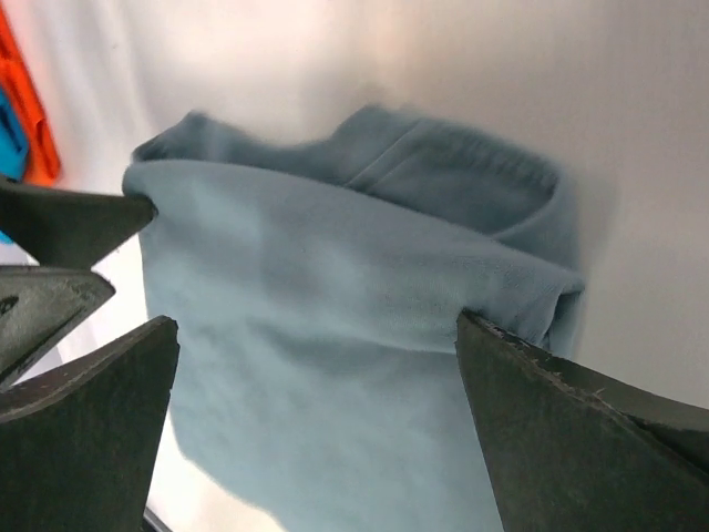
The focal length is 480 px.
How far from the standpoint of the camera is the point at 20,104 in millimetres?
428

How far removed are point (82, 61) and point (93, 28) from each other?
3.7 cm

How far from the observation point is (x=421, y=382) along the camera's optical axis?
176 mm

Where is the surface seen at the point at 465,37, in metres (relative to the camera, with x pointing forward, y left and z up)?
(0.164, -0.037, 0.077)

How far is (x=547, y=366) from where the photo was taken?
0.334 ft

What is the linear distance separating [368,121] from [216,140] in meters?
0.107

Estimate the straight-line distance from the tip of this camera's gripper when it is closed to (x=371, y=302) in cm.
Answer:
2.9

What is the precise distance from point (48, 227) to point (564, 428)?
0.907 ft

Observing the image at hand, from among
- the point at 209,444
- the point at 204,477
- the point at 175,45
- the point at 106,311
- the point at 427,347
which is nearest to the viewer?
the point at 427,347

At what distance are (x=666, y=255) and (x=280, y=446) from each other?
0.636 ft

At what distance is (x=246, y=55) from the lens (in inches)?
9.25

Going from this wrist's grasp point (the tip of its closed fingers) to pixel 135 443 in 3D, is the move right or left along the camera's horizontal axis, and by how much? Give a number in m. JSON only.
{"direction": "left", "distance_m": 0.041}

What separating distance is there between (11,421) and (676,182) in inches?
6.45

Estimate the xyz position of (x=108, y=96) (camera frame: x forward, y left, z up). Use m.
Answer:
(0.344, 0.186, 0.127)

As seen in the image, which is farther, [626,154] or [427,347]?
[427,347]

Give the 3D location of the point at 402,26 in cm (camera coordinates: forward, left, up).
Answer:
(17.7, -1.7, 8.8)

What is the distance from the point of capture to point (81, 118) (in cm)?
38.7

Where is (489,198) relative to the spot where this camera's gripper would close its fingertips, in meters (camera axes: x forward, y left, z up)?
(0.018, -0.058, 0.041)

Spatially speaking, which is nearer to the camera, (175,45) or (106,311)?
(175,45)

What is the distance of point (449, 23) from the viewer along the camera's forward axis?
0.543 feet

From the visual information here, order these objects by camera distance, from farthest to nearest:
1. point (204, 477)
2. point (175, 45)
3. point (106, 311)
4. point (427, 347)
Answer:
1. point (106, 311)
2. point (204, 477)
3. point (175, 45)
4. point (427, 347)

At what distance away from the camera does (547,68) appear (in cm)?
15.0

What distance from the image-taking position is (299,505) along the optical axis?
0.251 meters

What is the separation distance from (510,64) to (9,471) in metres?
0.165

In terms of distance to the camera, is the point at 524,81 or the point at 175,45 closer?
the point at 524,81

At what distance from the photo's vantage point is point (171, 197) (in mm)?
254

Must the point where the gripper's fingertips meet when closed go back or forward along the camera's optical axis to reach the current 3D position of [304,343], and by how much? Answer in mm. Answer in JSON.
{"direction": "forward", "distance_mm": 64}
